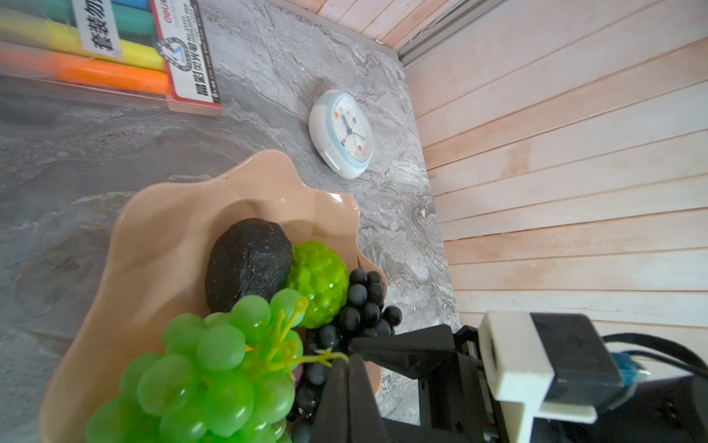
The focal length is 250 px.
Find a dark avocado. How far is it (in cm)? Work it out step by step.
Location: (252, 253)
Edges: (208, 265), (290, 265)
Size in the image = 290 - 208 = 82 px
True size ≈ 5.9 cm
Depth = focal length × true size / size in the image = 250 × 5.9 / 82 = 18.0 cm
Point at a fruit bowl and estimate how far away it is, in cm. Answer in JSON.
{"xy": [175, 253], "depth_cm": 17.6}
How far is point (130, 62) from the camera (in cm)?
17.9
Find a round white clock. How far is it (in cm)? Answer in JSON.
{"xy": [340, 128], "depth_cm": 32.4}
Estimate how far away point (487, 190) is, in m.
0.592
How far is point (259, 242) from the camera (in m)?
0.178
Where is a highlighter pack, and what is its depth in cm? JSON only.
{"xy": [121, 52], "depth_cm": 17.5}
